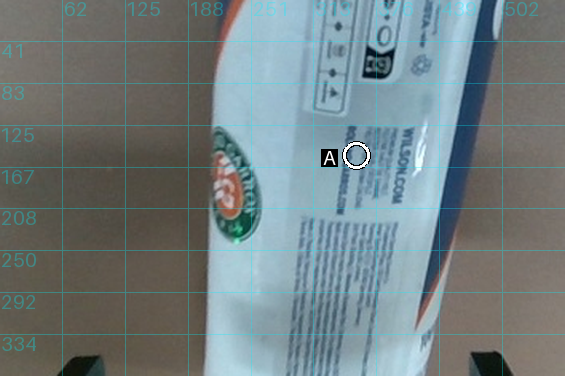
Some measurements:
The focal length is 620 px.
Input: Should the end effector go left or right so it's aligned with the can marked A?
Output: Right.
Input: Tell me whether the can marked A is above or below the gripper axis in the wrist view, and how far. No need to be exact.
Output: Up: 58 mm.
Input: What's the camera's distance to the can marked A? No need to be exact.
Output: Approximately 144 mm.
